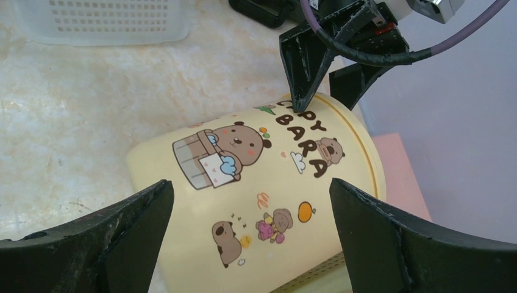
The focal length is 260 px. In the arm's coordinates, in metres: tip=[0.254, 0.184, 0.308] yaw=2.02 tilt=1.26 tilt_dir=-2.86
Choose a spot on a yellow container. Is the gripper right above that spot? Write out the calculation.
Yellow container: pixel (250, 164)
Spot straight below the gripper: (207, 203)
Error right in the picture ~ 0.039 m
Error up in the picture ~ 0.039 m
Picture right, in the arm's axes = (cos(yaw), sin(yaw)) = (cos(2.02), sin(2.02)) = (-0.434, 0.901)
Picture up, in the arm's axes = (-sin(yaw), cos(yaw)) = (-0.901, -0.434)
Move = error right * picture right + error up * picture up = 0.039 * (-0.434, 0.901) + 0.039 * (-0.901, -0.434) = (-0.052, 0.018) m
Target = tip + move = (0.254, 0.184) + (-0.052, 0.018) = (0.202, 0.202) m
Length of the move = sqrt((-0.052)**2 + 0.018**2) = 0.055 m
Lined up (within 0.02 m)? 0.055 >= 0.02, so no
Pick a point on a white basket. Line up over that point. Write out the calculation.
White basket: pixel (88, 22)
Spot straight below the gripper: (207, 203)
Error right in the picture ~ -0.155 m
Error up in the picture ~ 0.289 m
Picture right, in the arm's axes = (cos(yaw), sin(yaw)) = (cos(2.02), sin(2.02)) = (-0.434, 0.901)
Picture up, in the arm's axes = (-sin(yaw), cos(yaw)) = (-0.901, -0.434)
Move = error right * picture right + error up * picture up = -0.155 * (-0.434, 0.901) + 0.289 * (-0.901, -0.434) = (-0.193, -0.265) m
Target = tip + move = (0.254, 0.184) + (-0.193, -0.265) = (0.061, -0.081) m
Length of the move = sqrt((-0.193)**2 + (-0.265)**2) = 0.328 m
Already lined up (within 0.02 m)? 0.328 >= 0.02, so no
